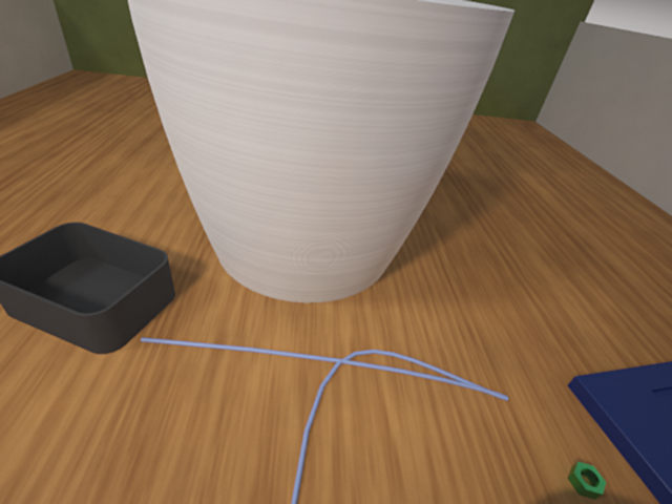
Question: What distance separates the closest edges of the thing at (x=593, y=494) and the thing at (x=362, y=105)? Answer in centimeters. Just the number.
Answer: 18.5

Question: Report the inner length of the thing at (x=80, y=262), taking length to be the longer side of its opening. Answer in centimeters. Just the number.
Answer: 10.1

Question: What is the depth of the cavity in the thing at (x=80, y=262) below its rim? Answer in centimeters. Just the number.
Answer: 3.8

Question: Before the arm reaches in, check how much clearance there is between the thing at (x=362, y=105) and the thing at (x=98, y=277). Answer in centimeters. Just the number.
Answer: 3.6

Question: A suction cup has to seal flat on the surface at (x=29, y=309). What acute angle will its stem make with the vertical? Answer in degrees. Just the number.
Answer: 90

